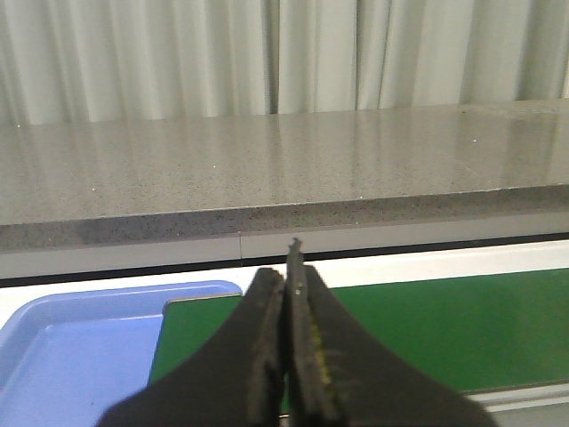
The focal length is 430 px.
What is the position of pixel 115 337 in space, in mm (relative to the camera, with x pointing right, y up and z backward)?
(-194, -164, -500)

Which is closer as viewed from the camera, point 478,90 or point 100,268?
point 100,268

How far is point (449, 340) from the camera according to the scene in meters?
0.39

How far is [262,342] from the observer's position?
75 mm

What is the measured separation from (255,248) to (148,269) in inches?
6.30

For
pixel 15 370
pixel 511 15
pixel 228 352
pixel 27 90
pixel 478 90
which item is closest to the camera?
pixel 228 352

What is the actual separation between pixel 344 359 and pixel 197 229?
0.56 meters

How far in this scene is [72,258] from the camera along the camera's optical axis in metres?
0.62

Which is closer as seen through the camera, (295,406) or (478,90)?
(295,406)

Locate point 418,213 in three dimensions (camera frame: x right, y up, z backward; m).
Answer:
(0.193, -0.028, -0.634)

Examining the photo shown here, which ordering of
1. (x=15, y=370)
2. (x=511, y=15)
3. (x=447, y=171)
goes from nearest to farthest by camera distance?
(x=15, y=370) → (x=447, y=171) → (x=511, y=15)

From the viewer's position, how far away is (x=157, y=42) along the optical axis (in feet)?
3.64

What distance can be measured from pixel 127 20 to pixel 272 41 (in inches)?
14.41

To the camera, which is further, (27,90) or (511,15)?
(511,15)

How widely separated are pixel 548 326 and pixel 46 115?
1182 millimetres

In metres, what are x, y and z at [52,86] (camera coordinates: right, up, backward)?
(-0.596, 0.274, -1.127)

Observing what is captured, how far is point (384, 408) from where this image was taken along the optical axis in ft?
0.18

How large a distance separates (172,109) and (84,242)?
0.66 meters

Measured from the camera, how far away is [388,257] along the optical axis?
25.56 inches

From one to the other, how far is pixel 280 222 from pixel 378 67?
2.414 feet

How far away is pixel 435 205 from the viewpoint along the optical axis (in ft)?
2.07

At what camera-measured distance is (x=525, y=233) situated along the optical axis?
67.0 centimetres

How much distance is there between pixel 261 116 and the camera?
1.21 metres
